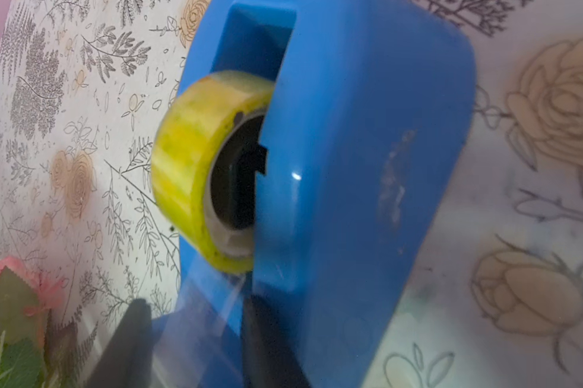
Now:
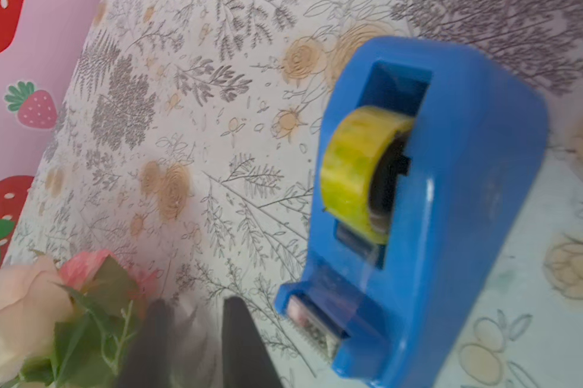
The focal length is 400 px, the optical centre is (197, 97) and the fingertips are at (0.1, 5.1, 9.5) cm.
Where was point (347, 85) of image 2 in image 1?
[201, 43]
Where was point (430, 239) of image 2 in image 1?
[306, 258]
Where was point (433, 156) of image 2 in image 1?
[299, 141]
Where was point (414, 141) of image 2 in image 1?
[272, 122]
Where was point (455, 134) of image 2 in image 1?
[326, 106]
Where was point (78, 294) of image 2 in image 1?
out of view
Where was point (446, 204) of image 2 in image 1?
[323, 208]
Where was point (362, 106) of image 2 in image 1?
[214, 73]
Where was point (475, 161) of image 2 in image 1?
[360, 144]
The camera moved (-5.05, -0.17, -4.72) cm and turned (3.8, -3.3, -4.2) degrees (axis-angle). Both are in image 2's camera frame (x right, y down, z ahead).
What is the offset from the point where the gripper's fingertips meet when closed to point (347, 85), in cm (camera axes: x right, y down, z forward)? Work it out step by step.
Match in image 1: (201, 43)
Lens distortion: small
Without the rotation = (201, 43) rotated by (-3.8, 3.3, 4.2) degrees = (227, 71)
Disparity in x = 227 - 347 = -120 px
Pixels from centre = 227 - 197 = 30 px
Depth = (focal length * move right - pixels from centre * move ahead) / disparity = (400 * (-5.05) - 30 * (-4.72)) / (-120) = (-2020 - (-141.6)) / (-120) = -1878.4 / (-120) = 15.7 cm
Right of the camera = (x - centre x) * depth / focal length = (347 - 197) * 15.7 / 400 = 5.9 cm
Down from the camera = (y - centre y) * depth / focal length = (85 - 97) * 15.7 / 400 = -0.5 cm
From the fingertips = (right, down, depth) - fingertips = (5.9, -0.5, 15.7) - (0.1, 5.1, 9.5) = (5.8, -5.6, 6.2) cm
Would the fingertips close on that exact spot? no
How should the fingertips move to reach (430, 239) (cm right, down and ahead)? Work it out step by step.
Match in image 1: (306, 258)
Lens distortion: small
Without the rotation = (306, 258) rotated by (-3.8, 3.3, 4.2) degrees = (321, 302)
Disparity in x = 321 - 430 = -109 px
Pixels from centre = 321 - 197 = 124 px
Depth = (focal length * move right - pixels from centre * move ahead) / disparity = (400 * (-5.05) - 124 * (-4.72)) / (-109) = (-2020 - (-585.28)) / (-109) = -1434.72 / (-109) = 13.2 cm
Right of the camera: about 7.7 cm
Down from the camera: about 4.4 cm
From the fingertips = (right, down, depth) - fingertips = (7.7, 4.4, 13.2) - (0.1, 5.1, 9.5) = (7.6, -0.7, 3.7) cm
Would the fingertips close on that exact spot? no
